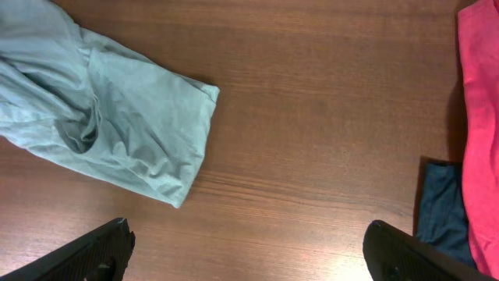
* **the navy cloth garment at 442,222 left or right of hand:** right
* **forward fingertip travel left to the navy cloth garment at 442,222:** 0.221 meters
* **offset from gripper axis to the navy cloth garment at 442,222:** 0.292 meters right / 0.198 meters down
